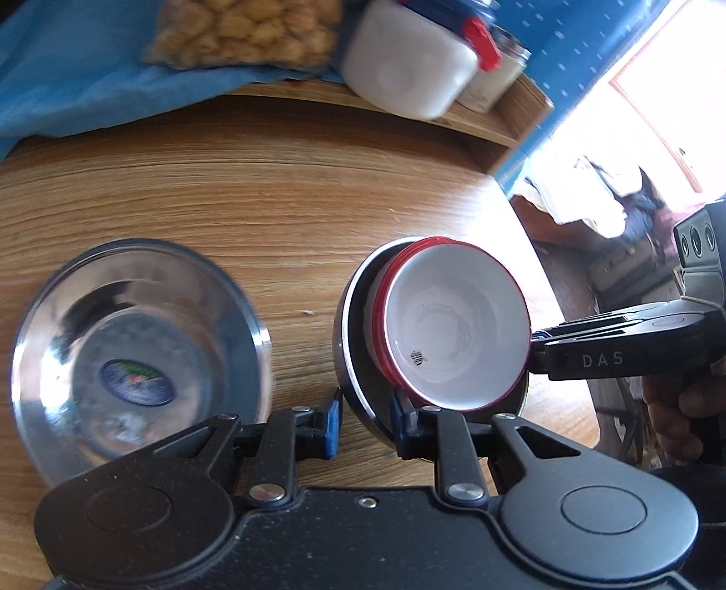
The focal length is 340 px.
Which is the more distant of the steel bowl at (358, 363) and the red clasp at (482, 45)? red clasp
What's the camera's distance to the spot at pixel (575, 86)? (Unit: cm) 34.4
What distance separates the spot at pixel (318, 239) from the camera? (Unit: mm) 266
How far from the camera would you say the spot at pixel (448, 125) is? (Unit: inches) 12.8
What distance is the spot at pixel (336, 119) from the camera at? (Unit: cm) 34.8
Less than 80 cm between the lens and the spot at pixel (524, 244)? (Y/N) Y
